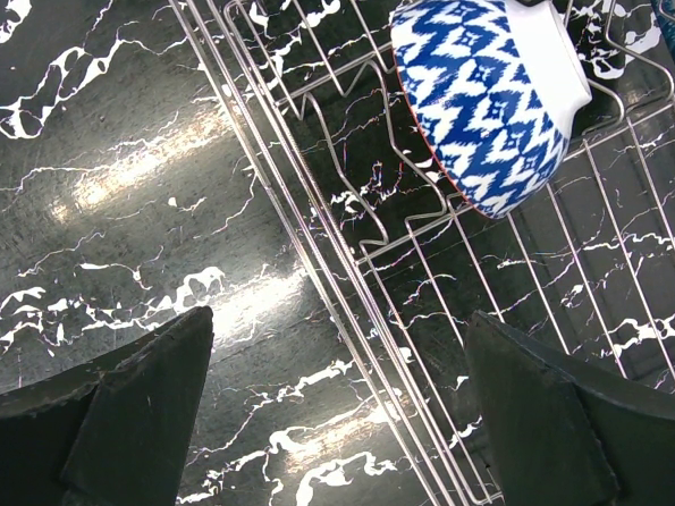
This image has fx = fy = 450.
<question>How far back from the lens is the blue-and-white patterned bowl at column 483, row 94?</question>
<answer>17.6 cm</answer>
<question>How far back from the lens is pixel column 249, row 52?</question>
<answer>29.0 cm</answer>
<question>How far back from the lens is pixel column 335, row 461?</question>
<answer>32.6 cm</answer>
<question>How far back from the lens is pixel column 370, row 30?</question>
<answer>28.8 cm</answer>
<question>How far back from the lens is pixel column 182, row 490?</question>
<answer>32.9 cm</answer>
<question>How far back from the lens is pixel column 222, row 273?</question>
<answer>30.8 cm</answer>
